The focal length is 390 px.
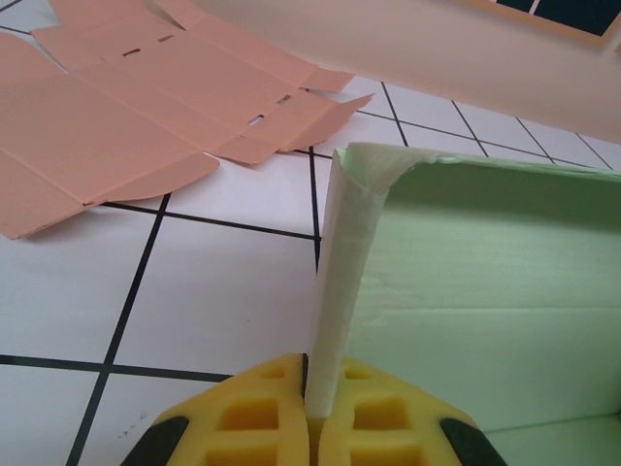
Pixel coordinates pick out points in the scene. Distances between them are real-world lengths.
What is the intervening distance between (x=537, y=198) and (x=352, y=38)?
0.443 metres

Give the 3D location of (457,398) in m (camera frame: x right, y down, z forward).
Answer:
(0.053, 0.058, 0.134)

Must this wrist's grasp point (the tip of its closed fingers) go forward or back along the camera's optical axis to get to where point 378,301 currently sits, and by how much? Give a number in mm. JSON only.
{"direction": "forward", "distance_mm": 24}

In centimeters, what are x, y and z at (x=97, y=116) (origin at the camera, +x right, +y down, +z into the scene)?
(-15.6, -8.8, 28.1)

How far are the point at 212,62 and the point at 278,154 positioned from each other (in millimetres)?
143

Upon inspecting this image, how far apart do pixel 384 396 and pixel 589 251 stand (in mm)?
95

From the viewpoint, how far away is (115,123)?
0.923 feet

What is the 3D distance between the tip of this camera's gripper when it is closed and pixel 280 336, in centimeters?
10.7

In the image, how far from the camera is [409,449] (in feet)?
0.190

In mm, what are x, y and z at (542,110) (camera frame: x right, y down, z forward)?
(344, -183, 558)

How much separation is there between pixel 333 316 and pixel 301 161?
268mm

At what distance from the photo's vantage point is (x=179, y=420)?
0.207 ft

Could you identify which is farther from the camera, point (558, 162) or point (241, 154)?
point (558, 162)

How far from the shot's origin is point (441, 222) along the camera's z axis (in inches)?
4.40

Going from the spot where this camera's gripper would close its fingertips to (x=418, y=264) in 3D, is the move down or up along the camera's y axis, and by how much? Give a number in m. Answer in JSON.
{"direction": "up", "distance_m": 0.025}

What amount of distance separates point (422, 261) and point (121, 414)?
0.438ft

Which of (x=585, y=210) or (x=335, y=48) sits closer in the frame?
(x=585, y=210)

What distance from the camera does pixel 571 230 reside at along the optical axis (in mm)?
119

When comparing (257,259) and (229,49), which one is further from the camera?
(229,49)

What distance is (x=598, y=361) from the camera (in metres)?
0.141

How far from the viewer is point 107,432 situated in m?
0.149

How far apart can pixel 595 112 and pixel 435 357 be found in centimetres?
62.3

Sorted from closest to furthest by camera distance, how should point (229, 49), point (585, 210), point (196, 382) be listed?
point (585, 210)
point (196, 382)
point (229, 49)

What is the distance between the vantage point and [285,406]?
0.068m

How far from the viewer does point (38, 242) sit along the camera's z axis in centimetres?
19.9

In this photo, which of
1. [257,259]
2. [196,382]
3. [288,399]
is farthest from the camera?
[257,259]

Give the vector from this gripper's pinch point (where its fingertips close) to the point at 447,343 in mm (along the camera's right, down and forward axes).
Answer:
(45, 2, 33)
